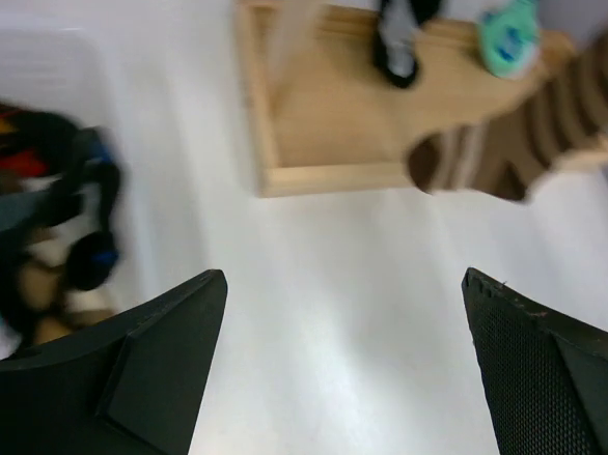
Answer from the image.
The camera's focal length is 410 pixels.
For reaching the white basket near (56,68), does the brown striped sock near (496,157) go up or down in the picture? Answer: up
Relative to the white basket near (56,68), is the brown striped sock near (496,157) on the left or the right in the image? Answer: right
